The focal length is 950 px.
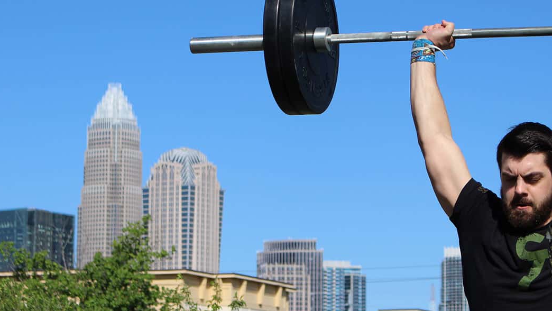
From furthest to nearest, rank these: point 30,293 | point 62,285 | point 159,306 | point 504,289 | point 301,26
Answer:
1. point 159,306
2. point 62,285
3. point 30,293
4. point 301,26
5. point 504,289

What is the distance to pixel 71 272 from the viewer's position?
28729mm

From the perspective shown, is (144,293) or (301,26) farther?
(144,293)

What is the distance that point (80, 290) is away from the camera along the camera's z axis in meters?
27.0

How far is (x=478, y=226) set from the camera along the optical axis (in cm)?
219

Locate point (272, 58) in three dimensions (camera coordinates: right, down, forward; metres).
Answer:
(-0.01, -0.34, 3.34)

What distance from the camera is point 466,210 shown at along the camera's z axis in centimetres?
224

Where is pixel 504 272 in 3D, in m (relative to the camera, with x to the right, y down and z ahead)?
(0.51, 0.26, 2.10)

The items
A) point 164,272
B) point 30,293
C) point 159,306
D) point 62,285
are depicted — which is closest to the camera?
point 30,293

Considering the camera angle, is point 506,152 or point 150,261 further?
point 150,261

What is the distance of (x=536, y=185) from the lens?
211cm

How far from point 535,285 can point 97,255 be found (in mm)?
26833

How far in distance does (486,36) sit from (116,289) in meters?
25.4

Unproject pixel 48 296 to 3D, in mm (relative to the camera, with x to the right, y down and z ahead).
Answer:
(-5735, 3566, 24087)

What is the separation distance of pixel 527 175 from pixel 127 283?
86.3 feet

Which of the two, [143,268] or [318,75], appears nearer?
[318,75]

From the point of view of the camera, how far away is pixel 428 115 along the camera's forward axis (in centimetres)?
244

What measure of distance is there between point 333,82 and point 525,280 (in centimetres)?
204

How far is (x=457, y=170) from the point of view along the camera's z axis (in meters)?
2.31

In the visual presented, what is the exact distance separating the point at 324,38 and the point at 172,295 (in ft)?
83.1

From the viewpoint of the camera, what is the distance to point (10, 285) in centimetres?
2075

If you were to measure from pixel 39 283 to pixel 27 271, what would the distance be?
1.96 metres

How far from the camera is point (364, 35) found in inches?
134
